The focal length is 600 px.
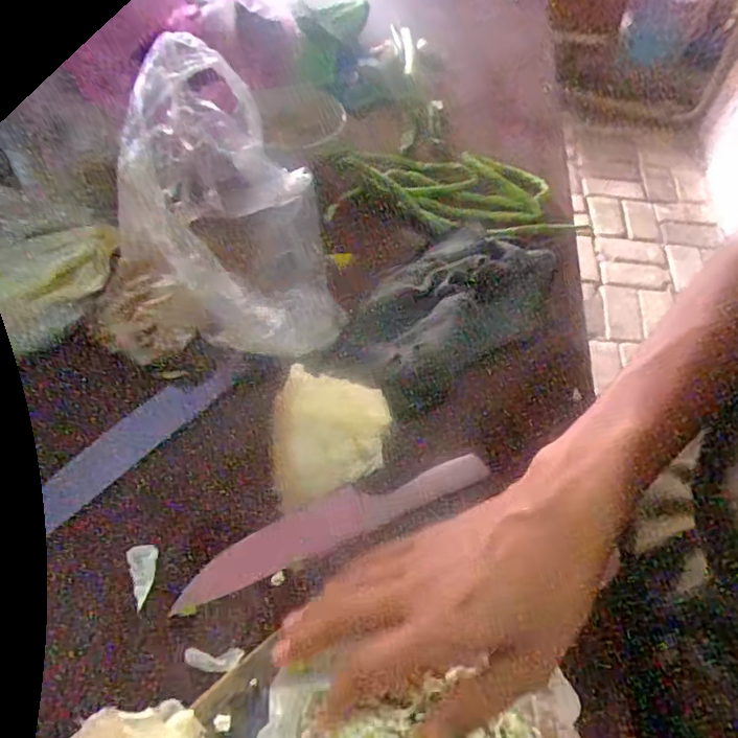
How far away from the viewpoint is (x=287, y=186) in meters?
0.507

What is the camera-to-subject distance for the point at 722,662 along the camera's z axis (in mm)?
321

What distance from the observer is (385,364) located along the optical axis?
474 millimetres

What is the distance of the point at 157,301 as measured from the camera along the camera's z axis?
469 mm

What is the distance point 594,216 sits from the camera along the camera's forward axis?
2091mm

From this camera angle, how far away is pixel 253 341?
1.473 ft

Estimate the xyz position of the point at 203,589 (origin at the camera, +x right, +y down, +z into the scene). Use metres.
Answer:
(-0.106, 0.141, 0.386)

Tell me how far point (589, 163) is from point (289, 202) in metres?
1.959

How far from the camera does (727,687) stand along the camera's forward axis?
0.315m

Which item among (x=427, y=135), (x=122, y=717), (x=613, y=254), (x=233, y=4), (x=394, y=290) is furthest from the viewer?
(x=613, y=254)

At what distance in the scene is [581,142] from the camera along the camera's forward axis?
207.9 centimetres

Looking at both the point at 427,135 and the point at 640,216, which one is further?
the point at 640,216

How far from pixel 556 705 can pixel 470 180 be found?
0.485m

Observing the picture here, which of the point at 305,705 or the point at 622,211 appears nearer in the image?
the point at 305,705

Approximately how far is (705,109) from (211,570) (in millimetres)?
2342

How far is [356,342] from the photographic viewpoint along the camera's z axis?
489mm

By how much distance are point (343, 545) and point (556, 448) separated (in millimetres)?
160

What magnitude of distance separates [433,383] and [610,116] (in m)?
1.900

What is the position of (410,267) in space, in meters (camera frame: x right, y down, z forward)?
(0.037, -0.091, 0.537)

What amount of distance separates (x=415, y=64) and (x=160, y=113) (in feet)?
1.377

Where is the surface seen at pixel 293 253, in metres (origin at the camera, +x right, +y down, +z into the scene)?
(-0.065, -0.099, 0.518)

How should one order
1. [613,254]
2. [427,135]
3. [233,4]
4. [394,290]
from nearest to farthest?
[394,290], [233,4], [427,135], [613,254]

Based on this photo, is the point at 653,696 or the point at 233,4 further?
the point at 233,4
